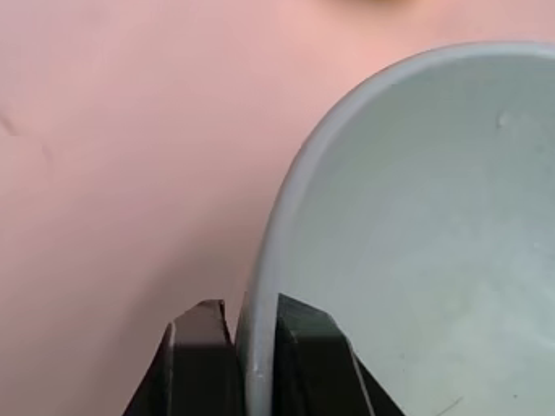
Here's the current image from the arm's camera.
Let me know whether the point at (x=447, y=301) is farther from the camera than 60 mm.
Yes
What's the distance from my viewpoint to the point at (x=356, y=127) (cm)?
9.7 cm.
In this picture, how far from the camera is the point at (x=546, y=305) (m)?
I'd say 0.151 m.
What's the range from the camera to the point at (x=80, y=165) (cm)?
Close to 18.0 cm.
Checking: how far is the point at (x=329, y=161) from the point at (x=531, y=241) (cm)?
Roughly 7.7 cm in a straight line.
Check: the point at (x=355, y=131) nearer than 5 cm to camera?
No
